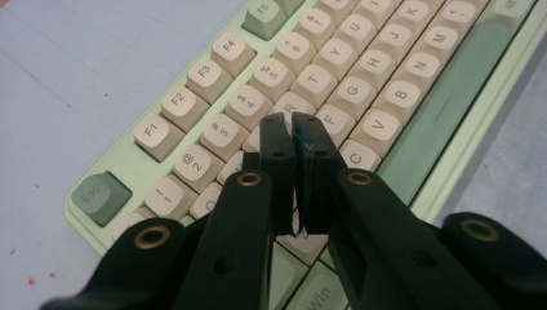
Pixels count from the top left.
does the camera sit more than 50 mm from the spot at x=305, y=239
yes

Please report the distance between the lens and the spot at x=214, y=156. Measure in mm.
127

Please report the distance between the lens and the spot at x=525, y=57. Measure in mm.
134

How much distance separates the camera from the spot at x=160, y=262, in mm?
55

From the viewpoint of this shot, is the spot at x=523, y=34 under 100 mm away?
no

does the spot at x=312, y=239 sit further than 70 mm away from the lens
yes

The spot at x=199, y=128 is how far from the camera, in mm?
136

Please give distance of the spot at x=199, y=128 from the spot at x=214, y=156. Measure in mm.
19

